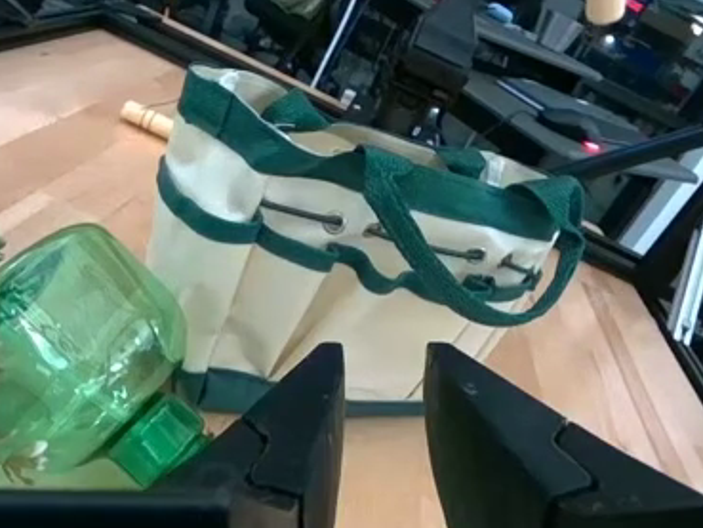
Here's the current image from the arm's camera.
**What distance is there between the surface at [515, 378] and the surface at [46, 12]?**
589 mm

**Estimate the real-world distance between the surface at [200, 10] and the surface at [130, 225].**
2862 mm

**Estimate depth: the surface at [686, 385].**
604 mm

